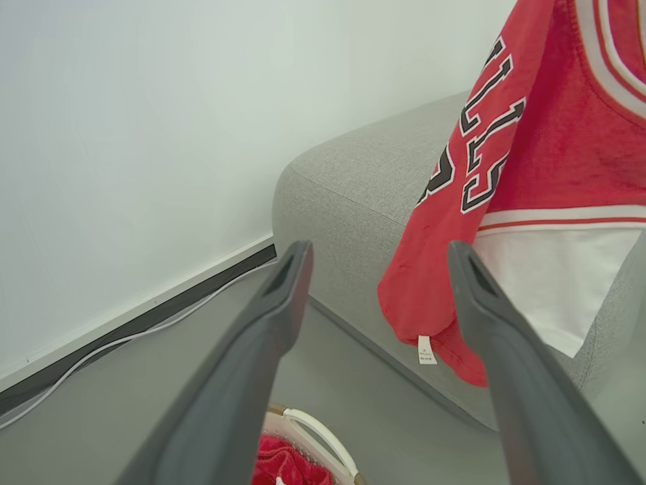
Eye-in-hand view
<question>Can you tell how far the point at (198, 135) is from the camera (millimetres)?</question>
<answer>588 mm.</answer>
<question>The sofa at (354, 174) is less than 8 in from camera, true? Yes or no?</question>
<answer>No.</answer>
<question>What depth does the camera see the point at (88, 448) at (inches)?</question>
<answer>19.8 in.</answer>
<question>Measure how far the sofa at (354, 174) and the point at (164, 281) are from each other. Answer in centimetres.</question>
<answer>42.2 cm.</answer>
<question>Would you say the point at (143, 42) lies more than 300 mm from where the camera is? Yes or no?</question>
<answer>Yes.</answer>
